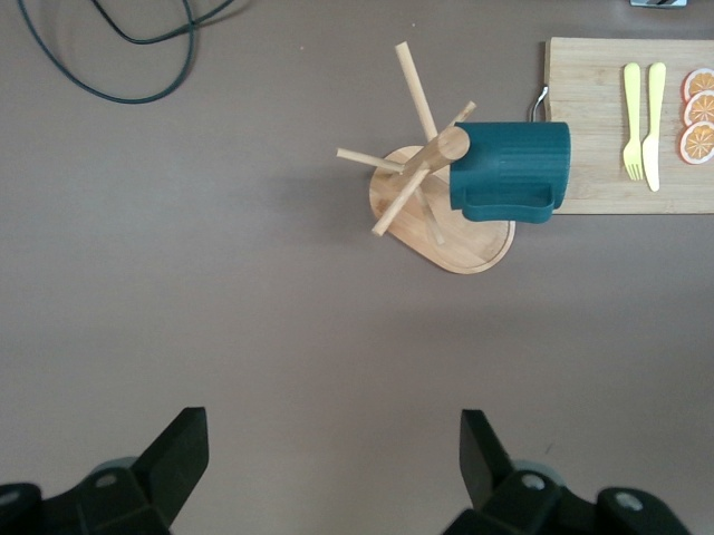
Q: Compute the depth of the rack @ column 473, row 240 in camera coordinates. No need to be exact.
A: roughly 61 centimetres
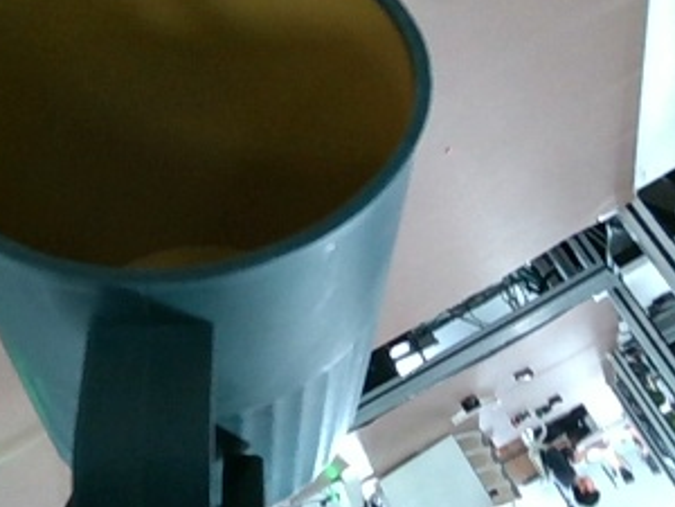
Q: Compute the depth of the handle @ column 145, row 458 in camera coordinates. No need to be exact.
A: roughly 11 centimetres
